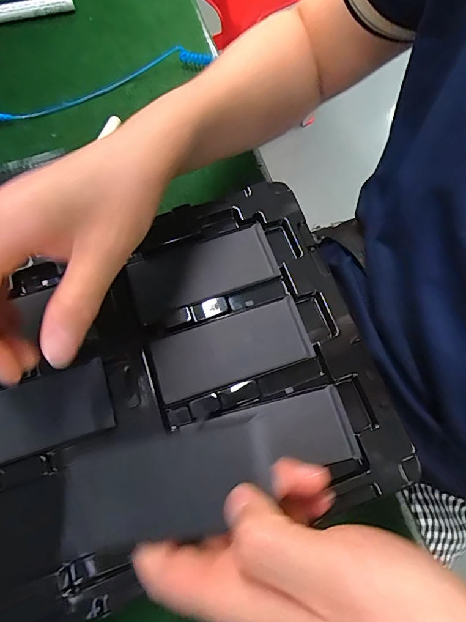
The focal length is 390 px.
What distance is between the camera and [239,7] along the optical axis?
934 mm

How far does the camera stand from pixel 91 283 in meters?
0.182

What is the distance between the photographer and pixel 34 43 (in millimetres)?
422

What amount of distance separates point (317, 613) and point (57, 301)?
0.501 ft

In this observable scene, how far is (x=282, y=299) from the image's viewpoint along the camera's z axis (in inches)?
10.30

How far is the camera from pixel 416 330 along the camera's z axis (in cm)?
27.6

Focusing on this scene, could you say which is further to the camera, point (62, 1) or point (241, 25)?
point (241, 25)

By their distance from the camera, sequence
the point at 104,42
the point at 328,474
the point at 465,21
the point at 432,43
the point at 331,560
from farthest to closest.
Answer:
the point at 104,42 → the point at 432,43 → the point at 465,21 → the point at 328,474 → the point at 331,560

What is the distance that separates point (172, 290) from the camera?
0.265 meters

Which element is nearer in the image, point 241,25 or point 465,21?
point 465,21

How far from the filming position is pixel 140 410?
0.790 ft

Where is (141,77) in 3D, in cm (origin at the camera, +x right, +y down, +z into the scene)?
(-9.4, -24.0, 39.8)

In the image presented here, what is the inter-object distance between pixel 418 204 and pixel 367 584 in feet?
0.647

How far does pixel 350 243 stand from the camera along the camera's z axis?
1.226ft

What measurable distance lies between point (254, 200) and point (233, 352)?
11.2 centimetres

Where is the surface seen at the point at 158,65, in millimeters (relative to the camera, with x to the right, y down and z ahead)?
(-76, -253, 398)

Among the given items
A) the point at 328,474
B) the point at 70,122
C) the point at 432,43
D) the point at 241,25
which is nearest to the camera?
the point at 328,474

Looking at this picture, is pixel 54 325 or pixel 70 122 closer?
pixel 54 325

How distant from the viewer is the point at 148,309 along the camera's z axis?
0.259 m

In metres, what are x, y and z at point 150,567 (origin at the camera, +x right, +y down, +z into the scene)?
(-0.034, 0.106, 0.166)

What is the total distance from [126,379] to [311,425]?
0.384ft

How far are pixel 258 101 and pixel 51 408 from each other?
25.0 centimetres
